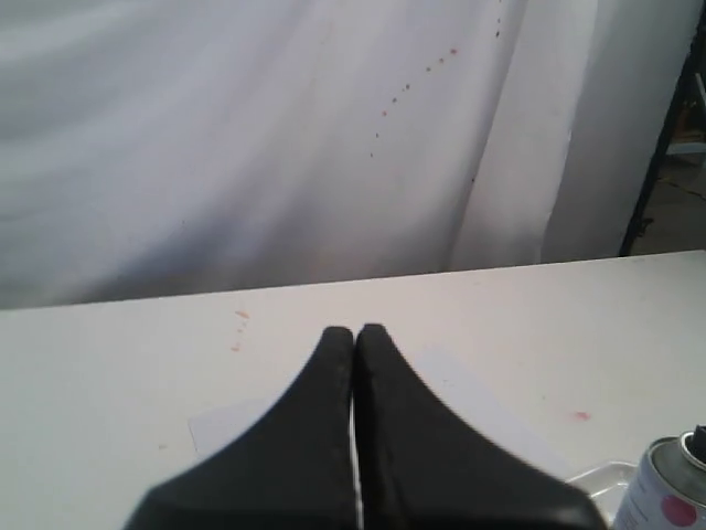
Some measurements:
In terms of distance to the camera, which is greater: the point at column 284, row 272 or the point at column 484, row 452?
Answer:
The point at column 284, row 272.
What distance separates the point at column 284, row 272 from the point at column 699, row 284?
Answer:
642 mm.
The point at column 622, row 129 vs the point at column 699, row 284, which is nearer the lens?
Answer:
The point at column 699, row 284.
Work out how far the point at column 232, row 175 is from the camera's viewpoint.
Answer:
796 mm.
